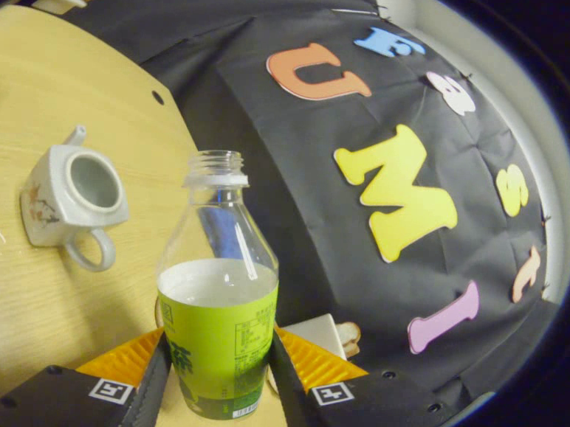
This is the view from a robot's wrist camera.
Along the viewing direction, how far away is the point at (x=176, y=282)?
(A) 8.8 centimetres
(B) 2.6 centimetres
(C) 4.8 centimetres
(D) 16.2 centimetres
A
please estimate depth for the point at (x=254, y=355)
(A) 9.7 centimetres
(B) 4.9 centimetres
A
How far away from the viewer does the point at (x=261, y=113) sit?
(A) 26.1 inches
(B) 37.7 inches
A
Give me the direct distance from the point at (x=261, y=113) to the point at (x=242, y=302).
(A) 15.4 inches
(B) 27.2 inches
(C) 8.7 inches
B
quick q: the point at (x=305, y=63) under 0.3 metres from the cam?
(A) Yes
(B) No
B
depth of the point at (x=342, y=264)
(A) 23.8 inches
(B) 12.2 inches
A
